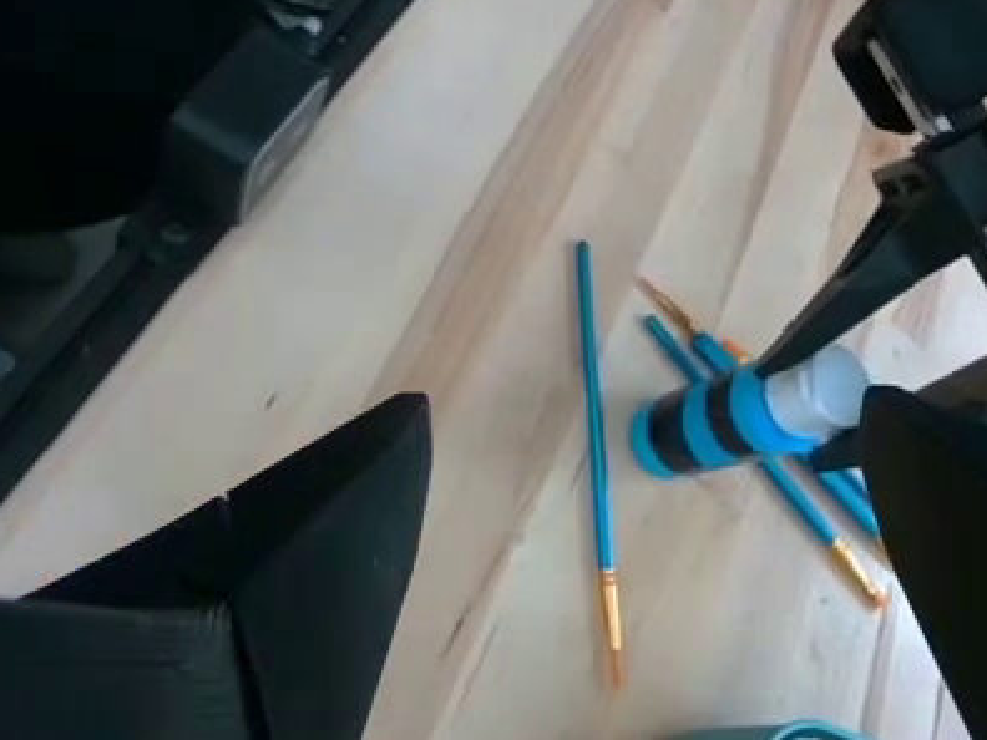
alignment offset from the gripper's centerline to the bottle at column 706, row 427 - 3 cm to the right and 9 cm down
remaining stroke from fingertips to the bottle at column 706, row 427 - 15 cm
